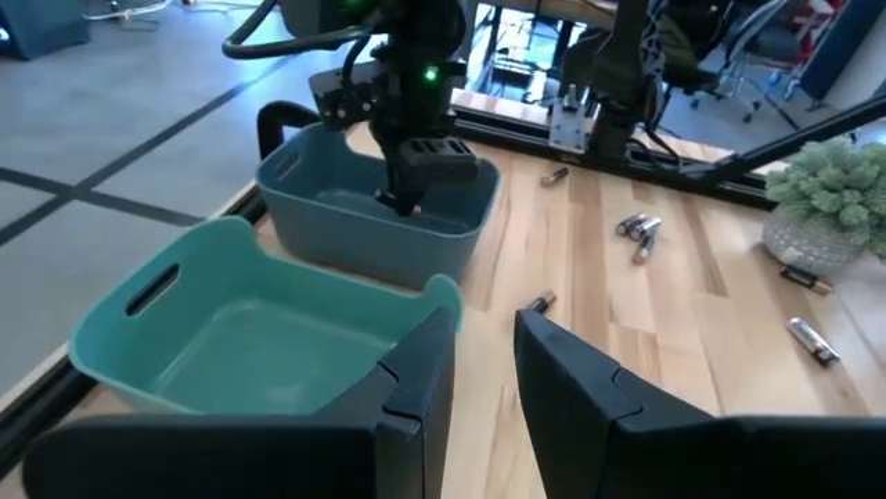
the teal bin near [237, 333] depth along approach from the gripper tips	8 inches.
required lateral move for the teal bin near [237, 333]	Left.
